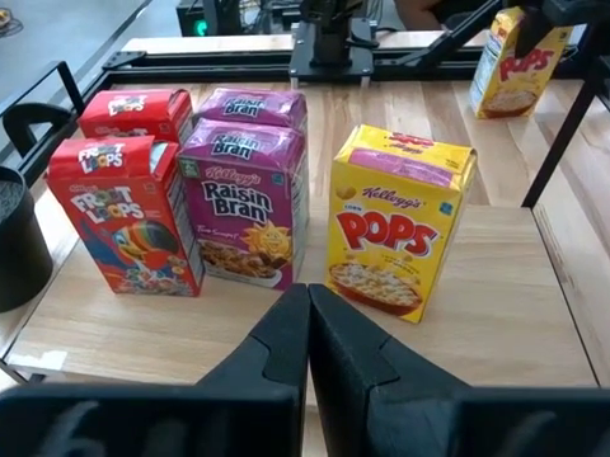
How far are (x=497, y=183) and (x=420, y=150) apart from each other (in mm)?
272

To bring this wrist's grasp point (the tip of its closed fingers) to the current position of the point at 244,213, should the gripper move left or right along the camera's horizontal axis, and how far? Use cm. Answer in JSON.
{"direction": "left", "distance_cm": 4.2}

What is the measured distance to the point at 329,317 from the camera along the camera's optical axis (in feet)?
0.273

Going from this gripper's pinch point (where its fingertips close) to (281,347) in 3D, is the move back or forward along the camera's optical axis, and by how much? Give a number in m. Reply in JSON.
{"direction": "back", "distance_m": 0.040}

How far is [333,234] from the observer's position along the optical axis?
280mm

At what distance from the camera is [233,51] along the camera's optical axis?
69.7cm

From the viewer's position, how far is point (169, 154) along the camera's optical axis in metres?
0.249

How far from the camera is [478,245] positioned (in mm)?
350

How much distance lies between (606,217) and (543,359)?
0.226m

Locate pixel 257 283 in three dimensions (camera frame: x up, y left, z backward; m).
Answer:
(-0.043, 0.038, -0.322)

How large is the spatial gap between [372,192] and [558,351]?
0.168 meters

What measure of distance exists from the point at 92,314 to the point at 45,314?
0.131ft

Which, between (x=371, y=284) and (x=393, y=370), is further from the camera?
(x=371, y=284)

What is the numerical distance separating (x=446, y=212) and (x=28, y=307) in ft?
1.219

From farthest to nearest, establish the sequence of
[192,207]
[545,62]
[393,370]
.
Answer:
1. [545,62]
2. [192,207]
3. [393,370]

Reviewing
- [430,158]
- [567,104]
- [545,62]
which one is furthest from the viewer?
[567,104]

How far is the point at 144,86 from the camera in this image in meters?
0.663

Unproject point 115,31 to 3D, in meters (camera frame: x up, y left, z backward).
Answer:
(1.520, 1.461, -3.054)

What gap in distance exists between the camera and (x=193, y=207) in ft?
0.918

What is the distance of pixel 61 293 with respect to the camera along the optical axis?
12.76 inches

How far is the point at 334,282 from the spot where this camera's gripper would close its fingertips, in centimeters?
20.2

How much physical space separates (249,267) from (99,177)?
0.124m

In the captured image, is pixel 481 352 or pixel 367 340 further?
pixel 481 352

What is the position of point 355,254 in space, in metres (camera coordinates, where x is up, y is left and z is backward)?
(-0.018, -0.033, -0.284)

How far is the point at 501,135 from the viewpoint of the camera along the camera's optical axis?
530mm

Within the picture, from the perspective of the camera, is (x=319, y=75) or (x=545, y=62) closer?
(x=545, y=62)

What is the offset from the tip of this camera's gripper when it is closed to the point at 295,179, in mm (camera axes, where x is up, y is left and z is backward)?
(49, 8, -139)
